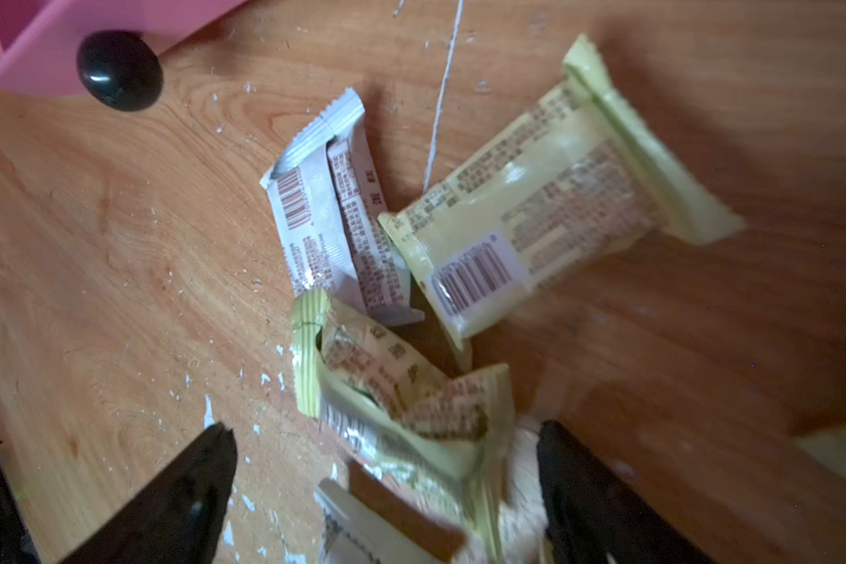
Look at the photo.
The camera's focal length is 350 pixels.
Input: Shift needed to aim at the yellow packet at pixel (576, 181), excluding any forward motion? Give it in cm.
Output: right: 5.0 cm, up: 6.0 cm
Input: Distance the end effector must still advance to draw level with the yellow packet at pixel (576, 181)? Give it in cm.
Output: 2.8 cm
